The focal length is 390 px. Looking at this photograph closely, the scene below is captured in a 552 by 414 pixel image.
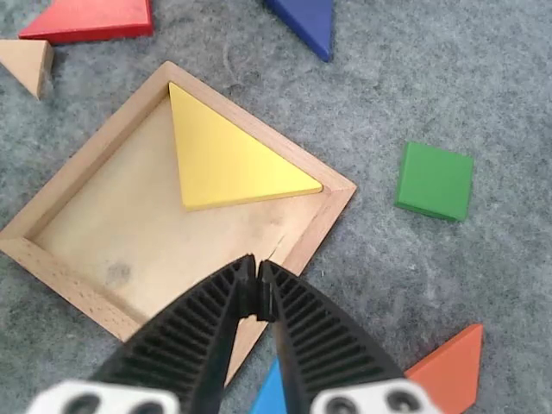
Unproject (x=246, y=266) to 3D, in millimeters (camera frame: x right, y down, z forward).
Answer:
(-12, 18, 121)

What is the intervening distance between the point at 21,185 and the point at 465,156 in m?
0.226

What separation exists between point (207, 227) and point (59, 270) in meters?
0.067

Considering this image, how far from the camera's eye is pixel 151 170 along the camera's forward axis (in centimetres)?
19.7

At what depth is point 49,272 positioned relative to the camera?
17.3 cm

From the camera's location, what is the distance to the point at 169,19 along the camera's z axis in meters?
0.226

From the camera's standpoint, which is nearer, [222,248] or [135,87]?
[222,248]

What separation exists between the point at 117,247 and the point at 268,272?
3.86 inches

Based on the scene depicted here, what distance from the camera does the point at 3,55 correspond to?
20.3cm

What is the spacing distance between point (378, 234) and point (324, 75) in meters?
0.097

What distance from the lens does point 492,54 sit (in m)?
0.240

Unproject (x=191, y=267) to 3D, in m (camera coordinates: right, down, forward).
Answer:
(-0.044, 0.029, 0.185)

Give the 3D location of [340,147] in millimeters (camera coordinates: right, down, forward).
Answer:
(31, -33, 212)

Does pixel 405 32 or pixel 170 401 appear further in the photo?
pixel 405 32

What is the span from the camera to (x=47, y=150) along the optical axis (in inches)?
7.75

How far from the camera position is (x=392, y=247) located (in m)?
0.199

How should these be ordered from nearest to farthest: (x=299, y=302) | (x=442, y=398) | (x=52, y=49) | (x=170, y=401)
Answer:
1. (x=170, y=401)
2. (x=299, y=302)
3. (x=442, y=398)
4. (x=52, y=49)

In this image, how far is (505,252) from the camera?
204mm

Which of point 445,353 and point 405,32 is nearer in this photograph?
point 445,353

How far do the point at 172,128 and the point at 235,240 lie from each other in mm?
68

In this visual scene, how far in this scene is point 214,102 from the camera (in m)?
0.203

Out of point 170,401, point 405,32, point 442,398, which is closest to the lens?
point 170,401
